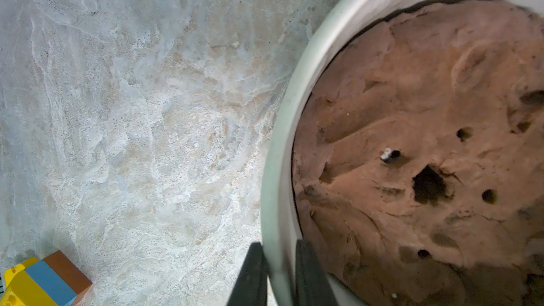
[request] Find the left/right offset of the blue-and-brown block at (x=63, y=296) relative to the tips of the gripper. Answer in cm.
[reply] Just about 26.3 centimetres to the left.
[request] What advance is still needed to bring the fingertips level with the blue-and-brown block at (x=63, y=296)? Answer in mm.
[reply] Close to 87 millimetres.
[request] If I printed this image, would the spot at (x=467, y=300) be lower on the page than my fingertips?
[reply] Yes.
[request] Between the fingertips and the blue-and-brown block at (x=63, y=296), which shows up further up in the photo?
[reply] The fingertips are further up in the photo.
